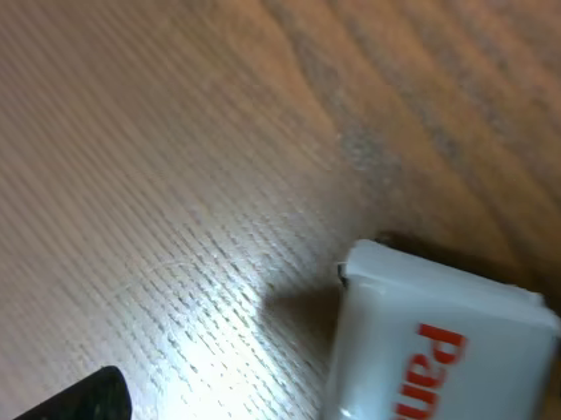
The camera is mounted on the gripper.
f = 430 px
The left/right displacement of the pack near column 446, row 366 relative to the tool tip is 0.024 m to the right.
